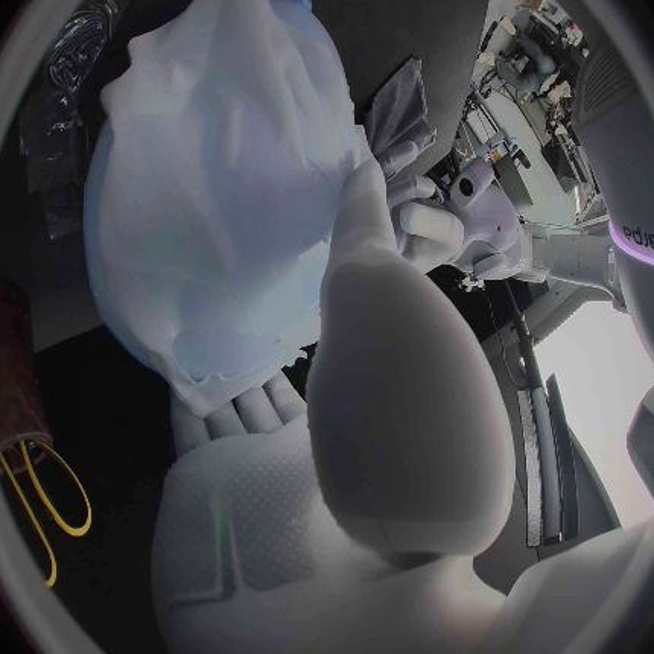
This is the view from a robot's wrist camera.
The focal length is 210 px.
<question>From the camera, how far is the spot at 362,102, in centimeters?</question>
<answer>I'd estimate 19.4 cm.</answer>
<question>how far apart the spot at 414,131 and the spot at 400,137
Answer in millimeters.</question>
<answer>30 mm</answer>
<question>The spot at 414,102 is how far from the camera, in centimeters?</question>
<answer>Roughly 22.0 cm from the viewpoint.</answer>
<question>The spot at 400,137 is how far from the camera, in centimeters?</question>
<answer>Estimated at 28.8 cm.</answer>
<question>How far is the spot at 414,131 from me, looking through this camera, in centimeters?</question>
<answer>I'd estimate 28.3 cm.</answer>
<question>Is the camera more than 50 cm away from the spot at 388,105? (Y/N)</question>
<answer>N</answer>
